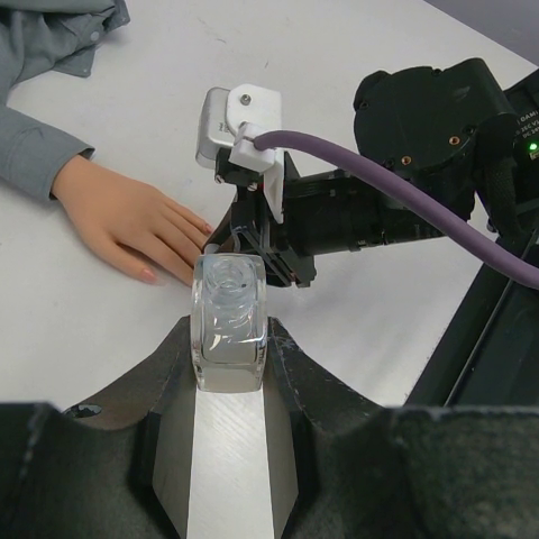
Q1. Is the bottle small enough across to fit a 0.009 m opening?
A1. no

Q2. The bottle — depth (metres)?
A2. 0.119 m

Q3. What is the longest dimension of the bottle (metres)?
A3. 0.041 m

